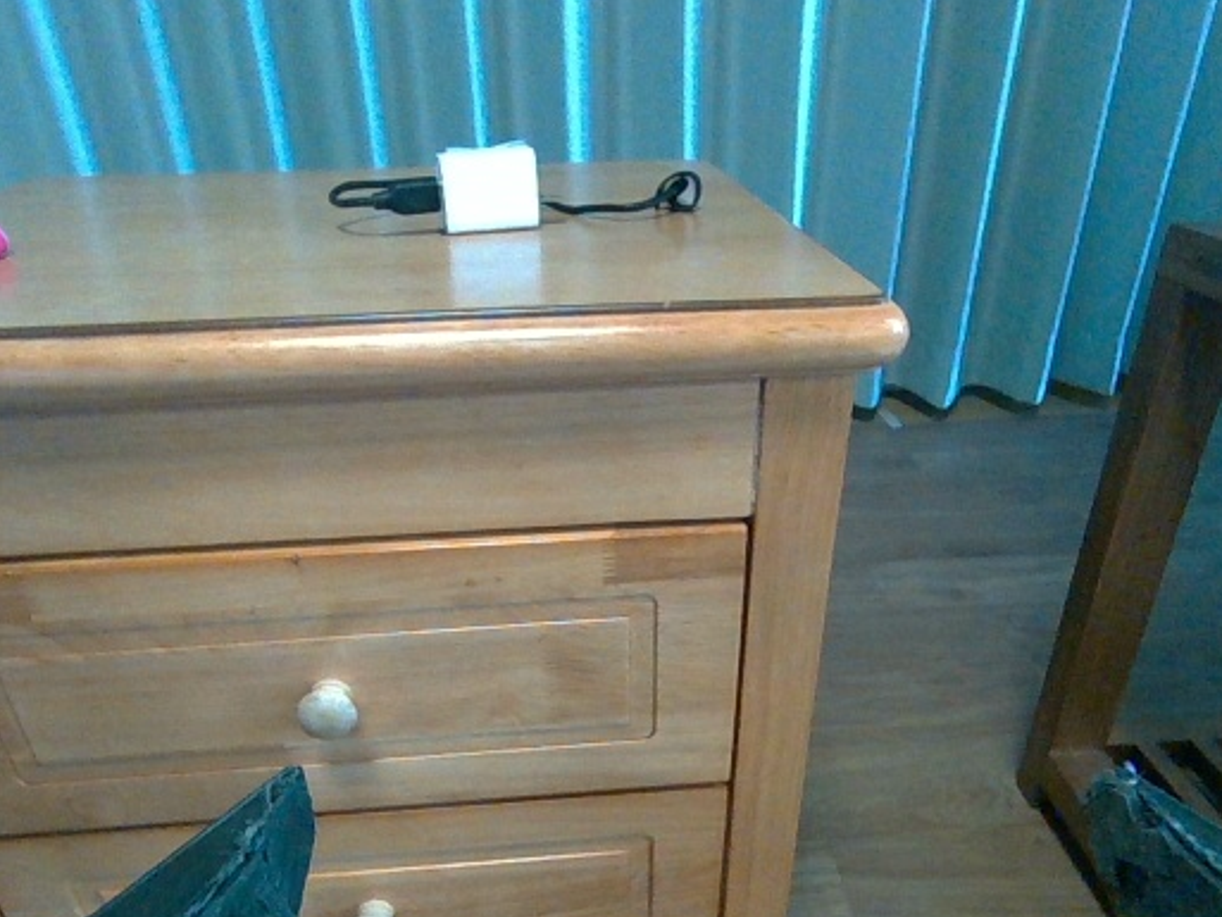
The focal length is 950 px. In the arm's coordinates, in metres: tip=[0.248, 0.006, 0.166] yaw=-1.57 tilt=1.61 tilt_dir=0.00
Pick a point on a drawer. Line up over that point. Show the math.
Drawer: pixel (310, 682)
Where the gripper would land: below the image
Gap right in the image ≈ -0.145 m
Gap up in the image ≈ 0.270 m
Image right, in the arm's axes = (cos(yaw), sin(yaw)) = (cos(-1.57), sin(-1.57)) = (0.001, -1.000)
Image up, in the arm's axes = (-sin(yaw), cos(yaw)) = (1.000, 0.001)
Move = gap right × image right + gap up × image up = -0.145 × (0.001, -1.000) + 0.270 × (1.000, 0.001) = (0.270, 0.145) m
New position = tip + move = (0.248, 0.006) + (0.270, 0.145) = (0.518, 0.151) m
Distance to move = √(0.270² + 0.145²) = 0.306 m
Already lined up (within 0.02 m)? 0.306 ≥ 0.02, so no
